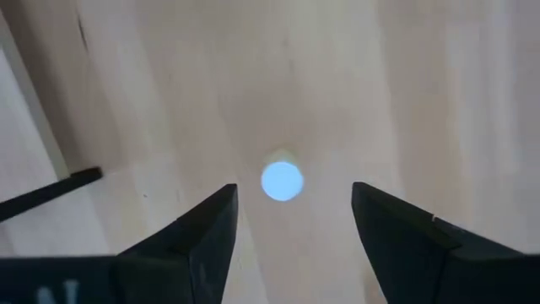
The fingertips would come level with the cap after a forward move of 6.4 cm.
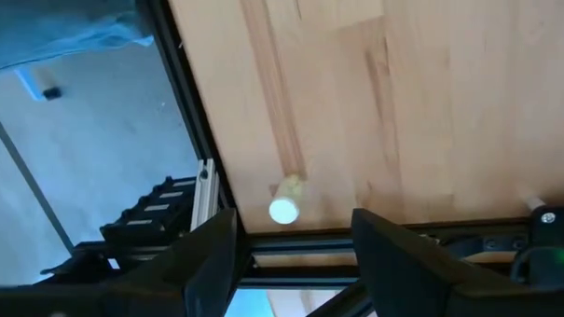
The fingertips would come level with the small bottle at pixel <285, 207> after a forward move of 15.2 cm.
